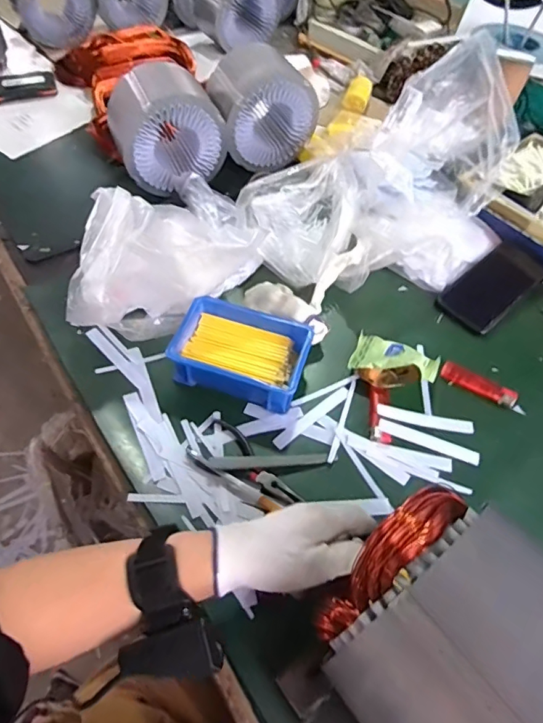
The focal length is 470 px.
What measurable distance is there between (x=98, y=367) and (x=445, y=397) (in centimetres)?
41.0

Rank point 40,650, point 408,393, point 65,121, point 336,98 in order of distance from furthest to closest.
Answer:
point 336,98 → point 65,121 → point 408,393 → point 40,650

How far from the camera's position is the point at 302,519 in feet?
1.224

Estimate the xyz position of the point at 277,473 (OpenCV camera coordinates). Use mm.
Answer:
(6, 115, 495)

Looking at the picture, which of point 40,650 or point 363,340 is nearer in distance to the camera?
point 40,650

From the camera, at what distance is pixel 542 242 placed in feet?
2.180

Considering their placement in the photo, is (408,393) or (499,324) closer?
(408,393)

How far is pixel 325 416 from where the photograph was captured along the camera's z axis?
21.24 inches

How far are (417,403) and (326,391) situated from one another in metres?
0.104

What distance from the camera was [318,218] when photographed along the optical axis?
71.2 centimetres

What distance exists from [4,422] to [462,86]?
4.586 feet

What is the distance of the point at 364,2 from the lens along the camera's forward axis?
3.534ft

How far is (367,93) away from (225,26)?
1.214ft

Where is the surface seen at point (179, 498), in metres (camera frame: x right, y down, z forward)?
(-0.092, 0.136, 0.472)

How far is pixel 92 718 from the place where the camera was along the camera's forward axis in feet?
1.487

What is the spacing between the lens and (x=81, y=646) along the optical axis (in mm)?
343

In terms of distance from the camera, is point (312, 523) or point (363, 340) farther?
point (363, 340)

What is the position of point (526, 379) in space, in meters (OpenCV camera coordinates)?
(0.306, 0.021, 0.589)

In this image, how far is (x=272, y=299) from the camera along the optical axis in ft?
1.886

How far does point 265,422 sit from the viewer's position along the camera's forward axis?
527 mm

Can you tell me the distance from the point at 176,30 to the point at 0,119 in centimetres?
53.2

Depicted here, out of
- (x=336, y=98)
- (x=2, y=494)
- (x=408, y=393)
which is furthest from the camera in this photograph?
(x=2, y=494)

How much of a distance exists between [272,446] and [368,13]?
3.503 feet
